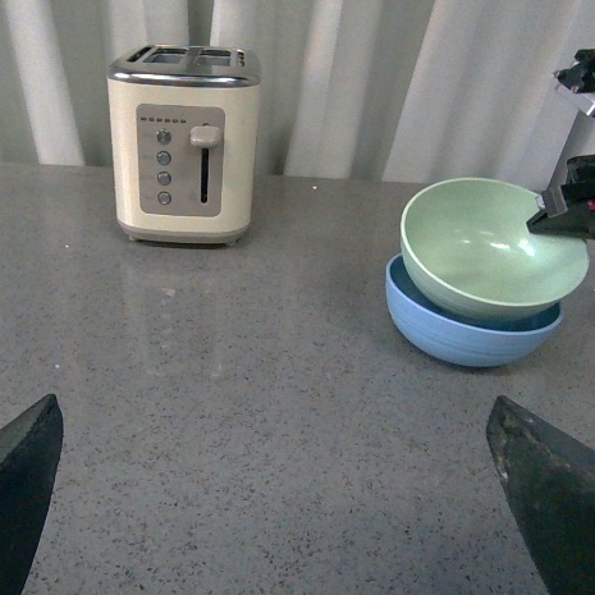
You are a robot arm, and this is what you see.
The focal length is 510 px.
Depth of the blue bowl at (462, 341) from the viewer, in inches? 14.3 inches
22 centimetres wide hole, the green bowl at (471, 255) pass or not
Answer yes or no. yes
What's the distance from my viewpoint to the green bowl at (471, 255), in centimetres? 44.8 centimetres
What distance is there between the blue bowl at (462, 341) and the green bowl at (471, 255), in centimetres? 11.9 centimetres
